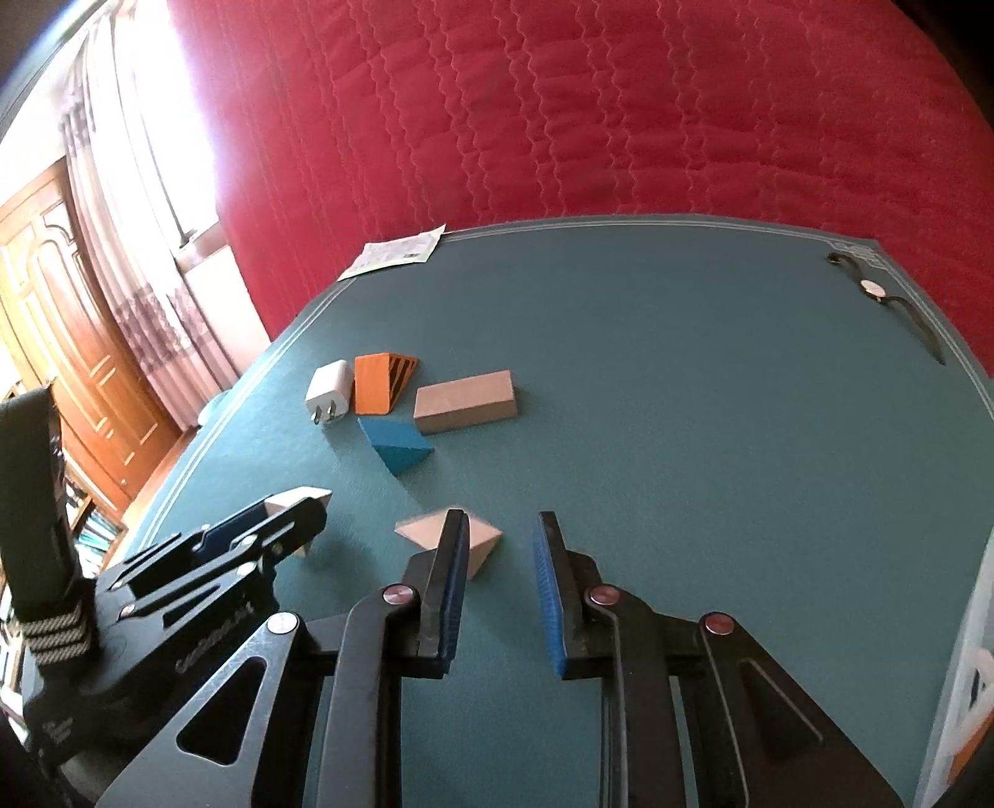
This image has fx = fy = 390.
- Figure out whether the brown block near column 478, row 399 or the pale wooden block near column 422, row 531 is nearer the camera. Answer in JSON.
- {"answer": "pale wooden block"}
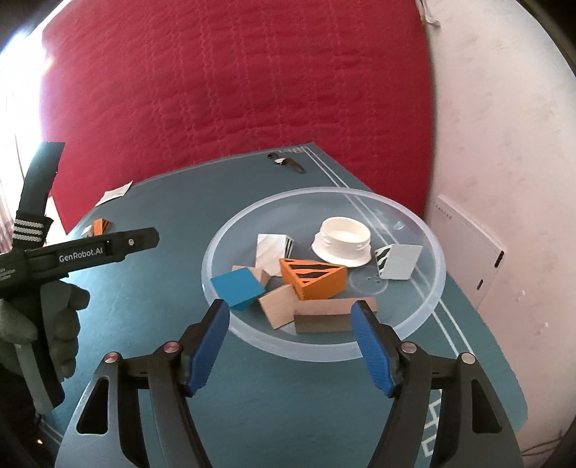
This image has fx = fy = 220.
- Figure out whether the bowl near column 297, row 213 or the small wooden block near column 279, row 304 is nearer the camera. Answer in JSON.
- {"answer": "small wooden block"}
